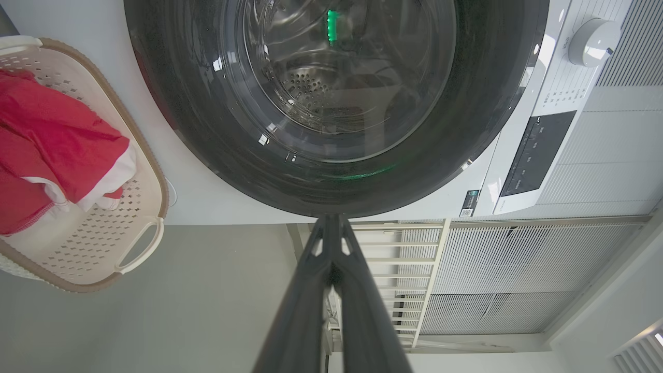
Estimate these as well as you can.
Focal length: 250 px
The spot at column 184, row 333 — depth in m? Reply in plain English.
Maybe 0.707m.
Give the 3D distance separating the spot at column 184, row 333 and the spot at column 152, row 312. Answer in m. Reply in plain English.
Straight line: 0.156m.
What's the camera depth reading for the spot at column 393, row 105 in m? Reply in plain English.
Maybe 0.394m.
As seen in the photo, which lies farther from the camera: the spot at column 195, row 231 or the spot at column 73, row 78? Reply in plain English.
It's the spot at column 195, row 231.
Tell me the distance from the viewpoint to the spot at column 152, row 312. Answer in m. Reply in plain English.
Approximately 0.597m.
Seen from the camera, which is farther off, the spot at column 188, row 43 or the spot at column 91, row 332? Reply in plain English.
The farther one is the spot at column 91, row 332.
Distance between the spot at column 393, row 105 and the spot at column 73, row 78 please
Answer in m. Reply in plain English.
~0.469m
